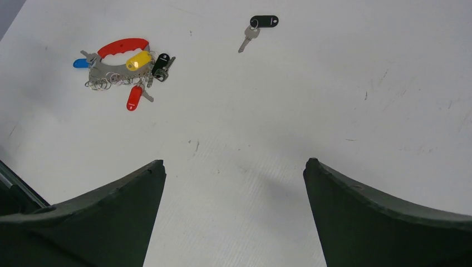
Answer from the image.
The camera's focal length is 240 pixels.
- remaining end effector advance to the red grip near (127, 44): 36.7 cm
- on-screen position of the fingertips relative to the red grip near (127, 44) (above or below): below
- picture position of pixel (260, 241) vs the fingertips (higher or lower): lower
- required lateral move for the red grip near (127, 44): left
